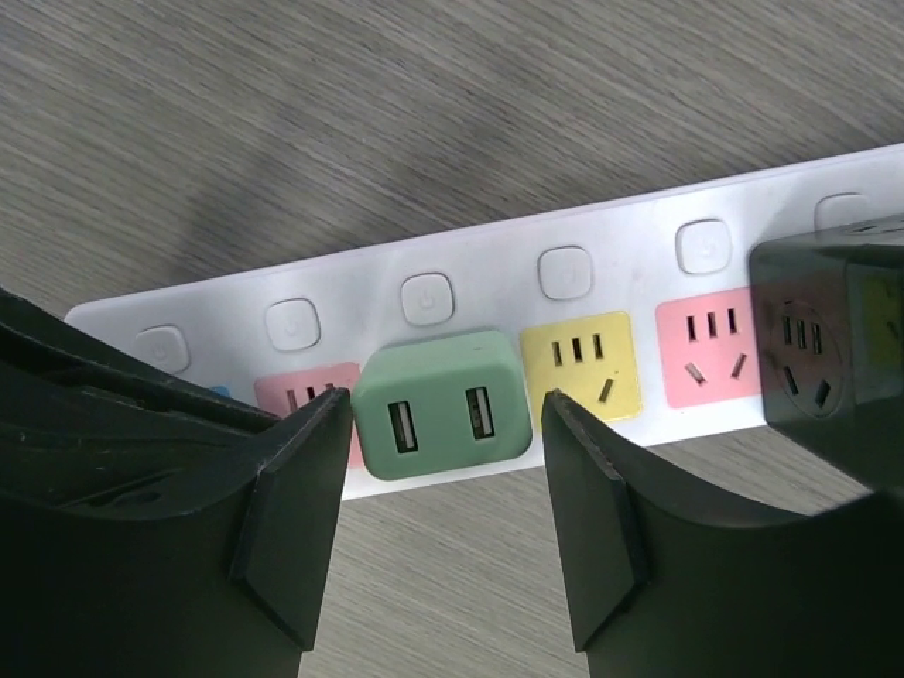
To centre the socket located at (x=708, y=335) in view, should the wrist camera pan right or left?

right

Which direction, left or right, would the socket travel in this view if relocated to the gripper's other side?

left

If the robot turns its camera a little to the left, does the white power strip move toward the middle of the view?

no

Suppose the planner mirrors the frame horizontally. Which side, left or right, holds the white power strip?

left

